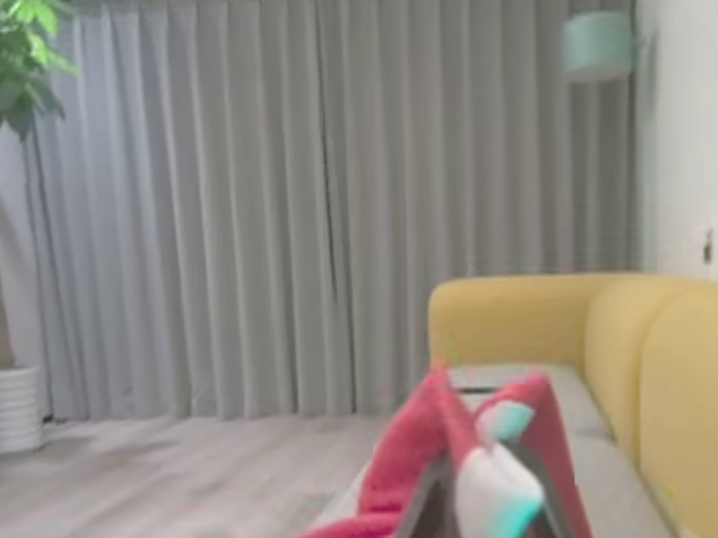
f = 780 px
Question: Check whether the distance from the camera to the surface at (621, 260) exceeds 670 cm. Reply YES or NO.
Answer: NO

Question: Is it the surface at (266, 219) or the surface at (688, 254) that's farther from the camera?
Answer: the surface at (266, 219)

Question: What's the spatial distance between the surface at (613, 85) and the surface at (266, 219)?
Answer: 176 cm

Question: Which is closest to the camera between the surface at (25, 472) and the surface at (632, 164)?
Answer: the surface at (25, 472)

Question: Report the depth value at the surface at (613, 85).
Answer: 369 cm

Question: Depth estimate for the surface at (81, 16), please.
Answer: 416 cm

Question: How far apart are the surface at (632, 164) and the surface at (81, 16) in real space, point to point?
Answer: 271 cm

